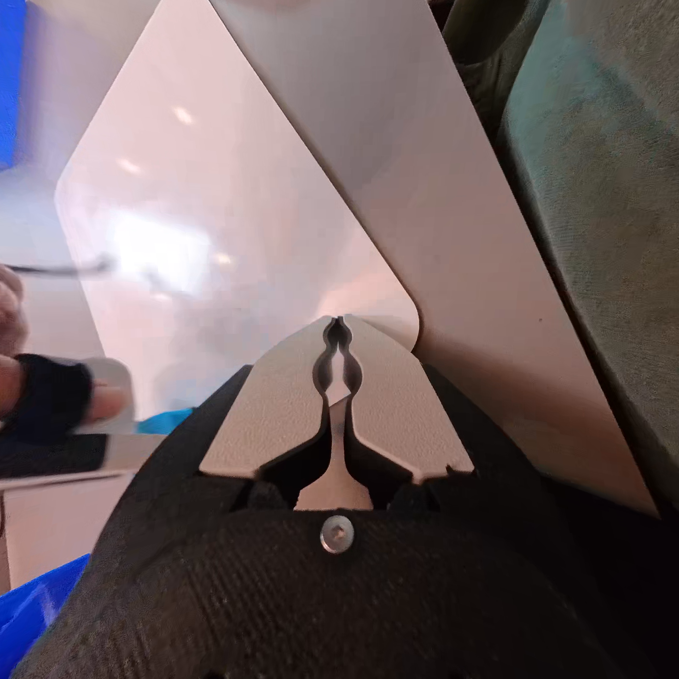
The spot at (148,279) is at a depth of 219 mm.
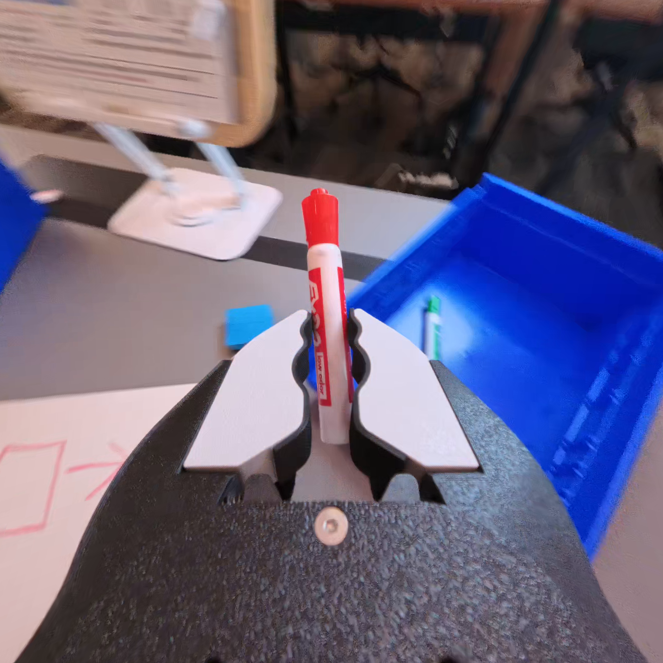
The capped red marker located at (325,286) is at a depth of 129 mm.
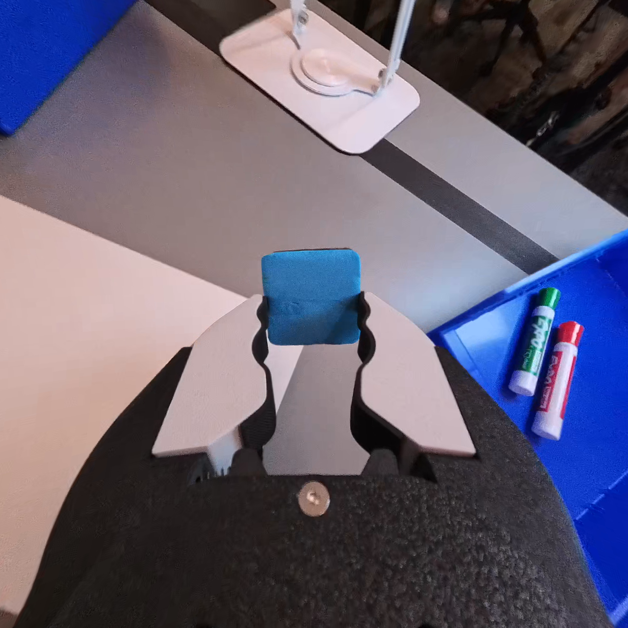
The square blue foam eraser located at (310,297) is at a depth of 135 mm.
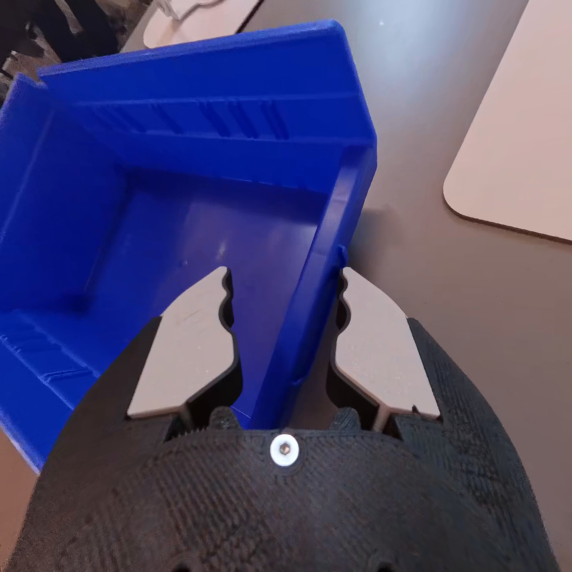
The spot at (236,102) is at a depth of 138 mm.
